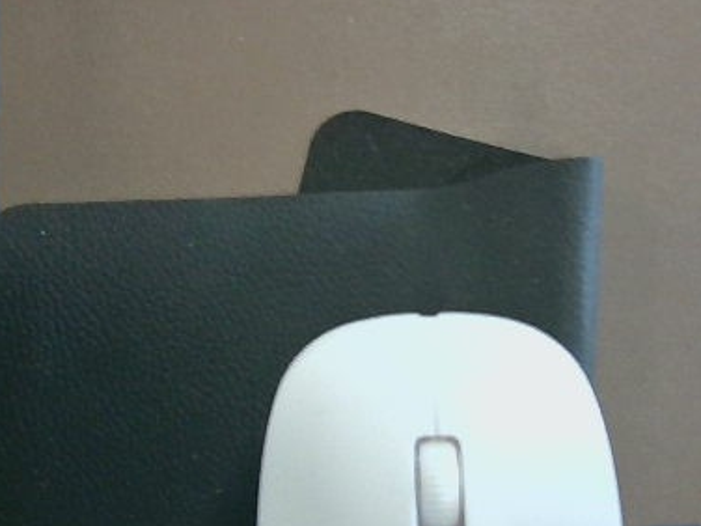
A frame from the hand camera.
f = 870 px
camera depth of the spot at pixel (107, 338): 18 centimetres
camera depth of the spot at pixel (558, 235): 18 centimetres
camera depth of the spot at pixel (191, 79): 19 centimetres
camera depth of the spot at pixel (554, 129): 19 centimetres
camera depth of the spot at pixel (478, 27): 20 centimetres
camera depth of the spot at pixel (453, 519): 14 centimetres
